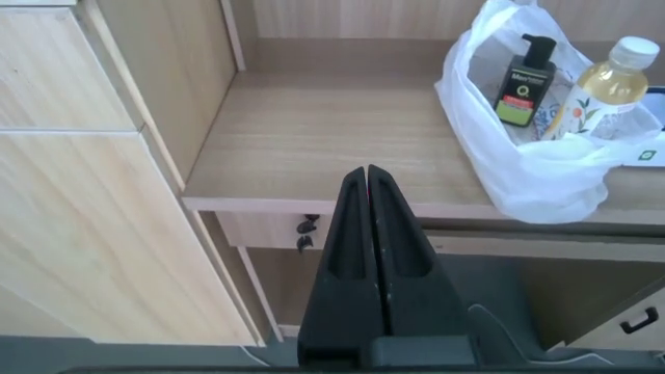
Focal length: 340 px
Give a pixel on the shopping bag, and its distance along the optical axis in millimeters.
(540, 179), 349 mm

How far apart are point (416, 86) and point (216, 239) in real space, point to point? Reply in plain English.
Looks like 405 mm.

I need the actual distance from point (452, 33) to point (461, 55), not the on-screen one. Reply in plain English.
About 245 mm apart.

